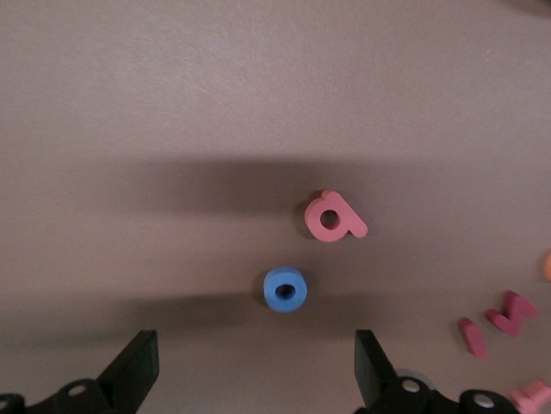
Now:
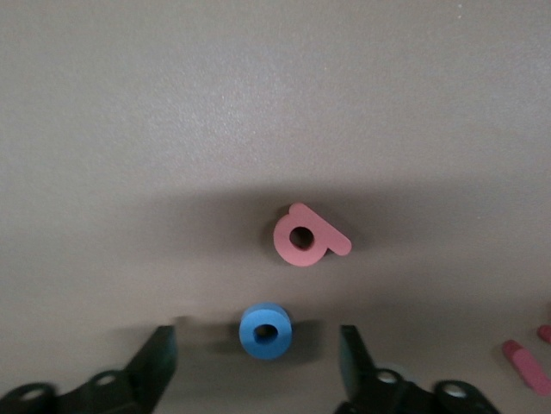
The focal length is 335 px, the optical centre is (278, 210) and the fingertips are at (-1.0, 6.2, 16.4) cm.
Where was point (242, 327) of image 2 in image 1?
[266, 285]
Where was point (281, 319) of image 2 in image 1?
[299, 281]
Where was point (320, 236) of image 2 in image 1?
[344, 220]
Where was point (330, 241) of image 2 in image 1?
[351, 224]
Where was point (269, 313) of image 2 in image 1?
[290, 276]
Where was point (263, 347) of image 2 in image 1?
[282, 302]
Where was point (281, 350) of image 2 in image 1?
[297, 305]
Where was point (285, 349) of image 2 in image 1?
[300, 305]
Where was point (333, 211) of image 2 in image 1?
[356, 199]
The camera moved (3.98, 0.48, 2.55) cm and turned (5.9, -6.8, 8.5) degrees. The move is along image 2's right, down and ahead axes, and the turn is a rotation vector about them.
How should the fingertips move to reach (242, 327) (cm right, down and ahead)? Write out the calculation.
Same point in image 1: (266, 285)
Lens distortion: small
With the camera's turn undone = (266, 285) rotated by (-5.9, 6.8, -8.5) degrees = (320, 321)
Shift in x = 320 - 242 = 78 px
Pixels from centre = 320 - 278 = 42 px
Depth = (focal length · move right - pixels from centre · move ahead) / shift = (335 · 3.98 - 42 · 2.55) / 78 = (1333.3 - 107.1) / 78 = 1226.2 / 78 = 15.7 cm
Right of the camera = (x - centre x) · depth / focal length = (242 - 278) · 15.7 / 335 = -1.7 cm
Down from the camera = (y - centre y) · depth / focal length = (327 - 210) · 15.7 / 335 = 5.5 cm
Offset = (right, down, depth) - fingertips = (-1.7, 5.5, 15.7) - (-1.0, 6.2, 16.4) = (-0.7, -0.7, -0.7) cm
Between the fingers? yes
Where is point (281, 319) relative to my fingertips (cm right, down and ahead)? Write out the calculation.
Same point in image 1: (299, 281)
Lens distortion: small
With the camera's turn undone = (299, 281) rotated by (-5.9, 6.8, -8.5) degrees = (354, 312)
Shift in x = 354 - 281 = 73 px
Pixels from centre = 354 - 278 = 76 px
Depth = (focal length · move right - pixels from centre · move ahead) / shift = (335 · 3.98 - 76 · 2.55) / 73 = (1333.3 - 193.8) / 73 = 1139.5 / 73 = 15.6 cm
Right of the camera = (x - centre x) · depth / focal length = (281 - 278) · 15.6 / 335 = 0.1 cm
Down from the camera = (y - centre y) · depth / focal length = (319 - 210) · 15.6 / 335 = 5.1 cm
Offset = (right, down, depth) - fingertips = (0.1, 5.1, 15.6) - (-1.0, 6.2, 16.4) = (1.1, -1.1, -0.8) cm
Between the fingers? maybe
